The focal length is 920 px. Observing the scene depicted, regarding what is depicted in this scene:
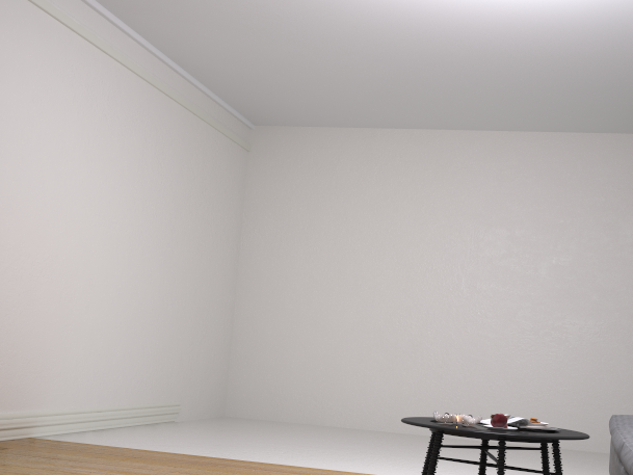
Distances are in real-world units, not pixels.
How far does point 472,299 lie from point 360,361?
4.41 feet

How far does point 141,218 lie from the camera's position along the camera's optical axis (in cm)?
796

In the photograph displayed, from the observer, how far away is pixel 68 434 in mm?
6910

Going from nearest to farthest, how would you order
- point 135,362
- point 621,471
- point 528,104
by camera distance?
point 621,471 < point 135,362 < point 528,104

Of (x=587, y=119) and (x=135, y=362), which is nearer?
(x=135, y=362)

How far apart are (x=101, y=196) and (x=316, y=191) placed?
323cm

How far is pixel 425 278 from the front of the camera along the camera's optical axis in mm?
9587

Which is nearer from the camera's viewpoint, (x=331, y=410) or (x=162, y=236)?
(x=162, y=236)

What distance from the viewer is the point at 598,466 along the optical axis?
24.5 ft

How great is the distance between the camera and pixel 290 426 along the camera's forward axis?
922 centimetres

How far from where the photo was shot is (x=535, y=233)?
368 inches

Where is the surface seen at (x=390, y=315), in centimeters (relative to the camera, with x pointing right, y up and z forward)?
(78, -82, 963)

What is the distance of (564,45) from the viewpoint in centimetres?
697

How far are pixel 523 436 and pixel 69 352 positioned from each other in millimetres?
3954

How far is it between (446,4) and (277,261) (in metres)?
4.29

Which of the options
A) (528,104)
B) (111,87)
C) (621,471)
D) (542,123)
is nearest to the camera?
(621,471)

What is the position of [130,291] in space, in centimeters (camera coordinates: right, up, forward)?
(-155, -46, 780)

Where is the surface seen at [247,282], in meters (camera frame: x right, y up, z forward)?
(-0.75, -0.49, 10.12)

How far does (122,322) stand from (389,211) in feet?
10.9

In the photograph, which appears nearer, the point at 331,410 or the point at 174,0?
the point at 174,0

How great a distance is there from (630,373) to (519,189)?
217 cm

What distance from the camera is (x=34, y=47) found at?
640 cm

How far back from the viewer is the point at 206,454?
20.6ft
